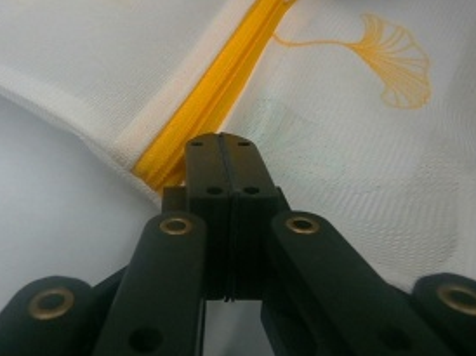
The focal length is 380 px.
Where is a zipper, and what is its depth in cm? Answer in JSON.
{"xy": [198, 117], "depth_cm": 10.9}
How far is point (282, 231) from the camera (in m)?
0.065
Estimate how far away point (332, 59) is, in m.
0.134
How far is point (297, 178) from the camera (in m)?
0.113
